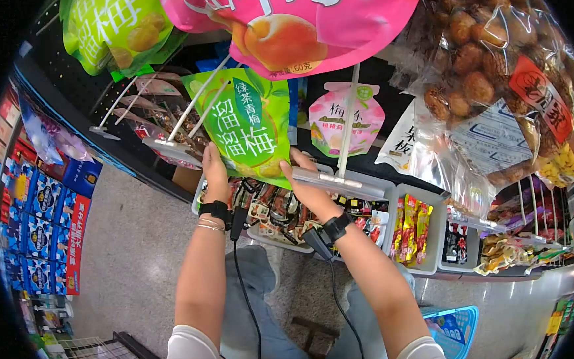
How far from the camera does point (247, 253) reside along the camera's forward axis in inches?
21.02

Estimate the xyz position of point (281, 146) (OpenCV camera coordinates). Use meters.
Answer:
(-0.009, -0.057, 0.352)

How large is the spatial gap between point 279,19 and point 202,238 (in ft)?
1.11

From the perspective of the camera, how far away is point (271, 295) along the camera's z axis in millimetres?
760

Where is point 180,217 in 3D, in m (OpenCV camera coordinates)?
(-0.535, 0.185, 0.913)

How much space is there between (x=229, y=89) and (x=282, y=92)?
0.09 meters

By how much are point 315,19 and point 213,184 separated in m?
0.37

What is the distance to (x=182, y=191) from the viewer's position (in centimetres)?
66.5

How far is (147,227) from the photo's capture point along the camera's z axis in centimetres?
88.3

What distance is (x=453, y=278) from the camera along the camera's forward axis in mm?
613

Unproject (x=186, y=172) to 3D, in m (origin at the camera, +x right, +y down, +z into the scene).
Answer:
(-0.348, -0.025, 0.645)

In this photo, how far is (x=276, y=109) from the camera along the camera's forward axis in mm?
301

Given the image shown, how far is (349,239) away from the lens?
32.3 centimetres

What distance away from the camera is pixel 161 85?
1.066ft

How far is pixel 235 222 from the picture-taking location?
1.310 feet
